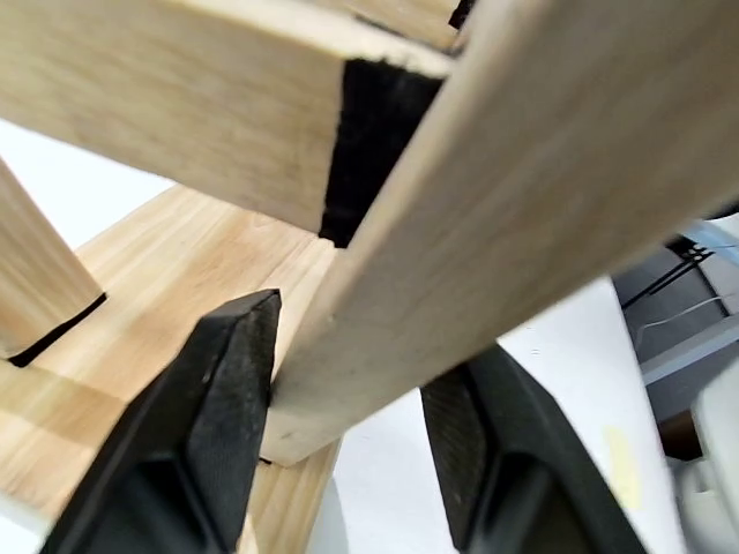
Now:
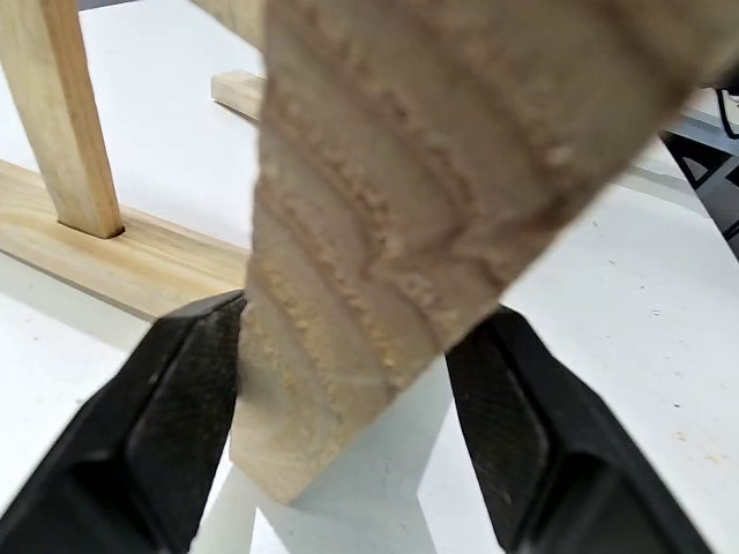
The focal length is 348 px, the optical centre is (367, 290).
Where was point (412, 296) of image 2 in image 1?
moved
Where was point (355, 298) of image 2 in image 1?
moved
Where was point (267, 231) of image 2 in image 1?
moved
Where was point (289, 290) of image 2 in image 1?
moved
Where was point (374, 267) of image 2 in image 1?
moved
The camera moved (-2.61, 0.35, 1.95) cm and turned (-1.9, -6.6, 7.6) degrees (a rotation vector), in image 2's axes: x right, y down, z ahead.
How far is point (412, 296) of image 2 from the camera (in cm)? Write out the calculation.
Same point in image 1: it moved, so can't triangulate
Estimated depth ≈ 5.4 cm
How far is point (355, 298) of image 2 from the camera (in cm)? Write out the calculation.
Same point in image 1: it moved, so can't triangulate
Estimated depth ≈ 5.8 cm
